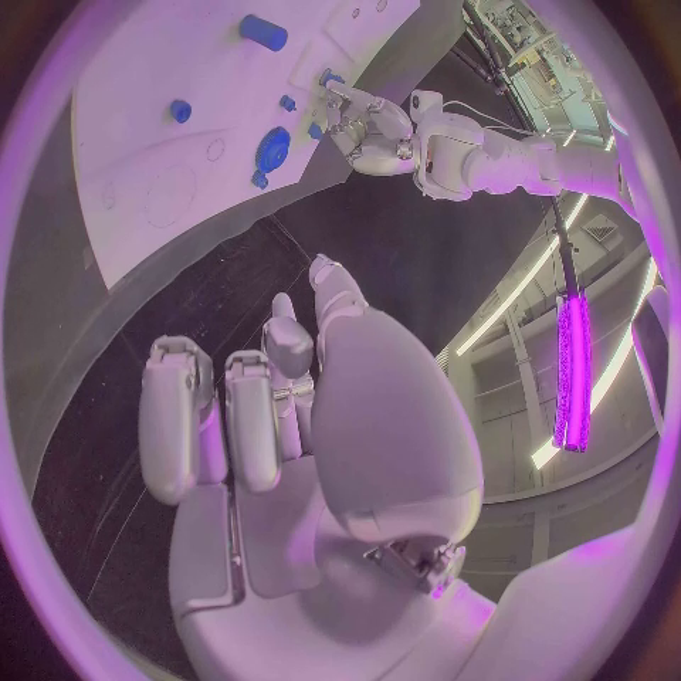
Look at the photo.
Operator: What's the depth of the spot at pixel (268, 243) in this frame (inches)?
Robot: 39.1 inches, roughly.
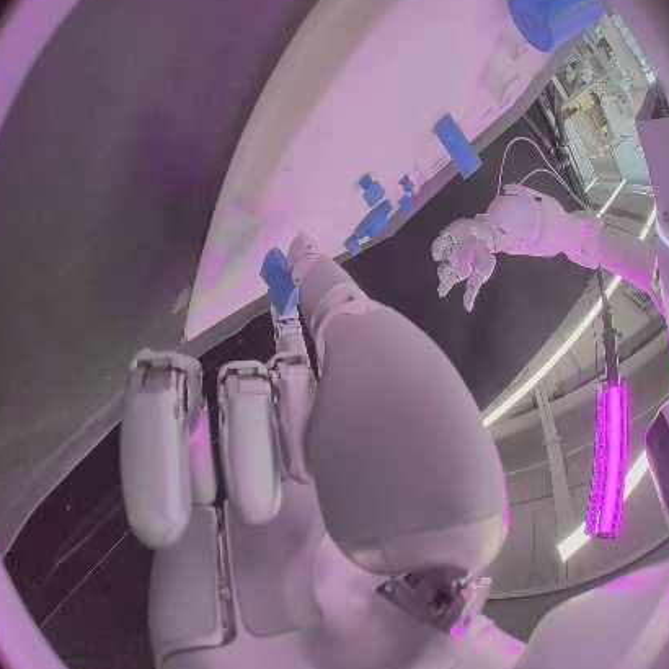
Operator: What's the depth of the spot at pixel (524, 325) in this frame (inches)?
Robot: 39.4 inches, roughly.
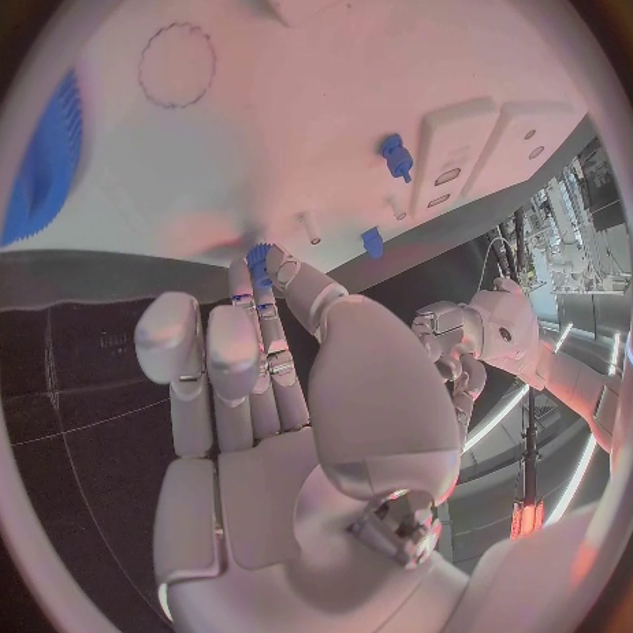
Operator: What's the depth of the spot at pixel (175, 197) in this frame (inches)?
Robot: 2.6 inches, roughly.
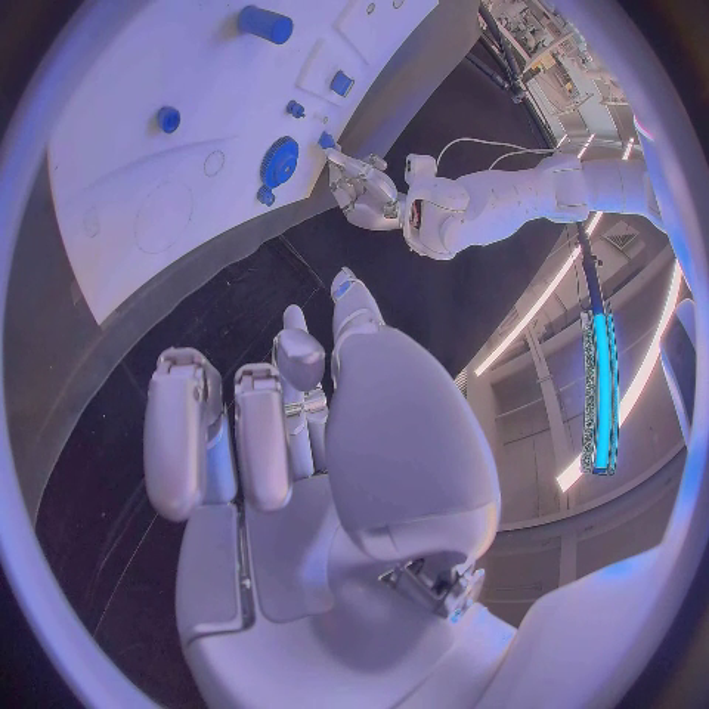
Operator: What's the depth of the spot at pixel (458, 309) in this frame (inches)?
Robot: 44.1 inches, roughly.
